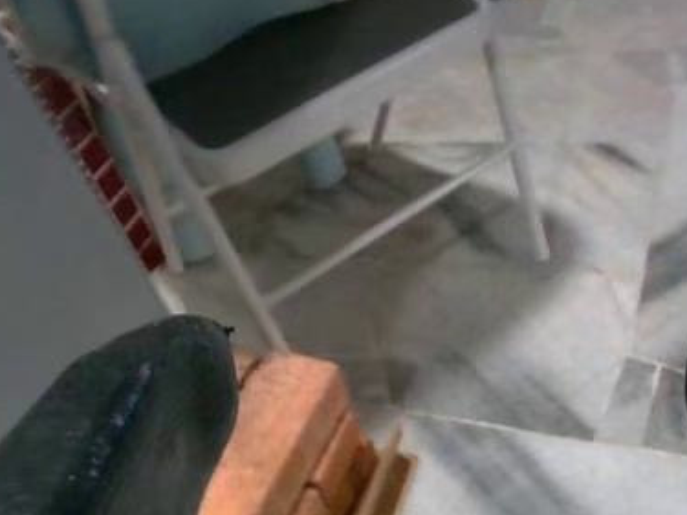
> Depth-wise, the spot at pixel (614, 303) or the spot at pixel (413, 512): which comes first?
The spot at pixel (413, 512)
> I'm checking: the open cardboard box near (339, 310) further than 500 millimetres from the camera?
Can't see any open cardboard box
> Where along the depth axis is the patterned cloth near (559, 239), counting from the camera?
Patterned cloth not found
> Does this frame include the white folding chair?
Yes
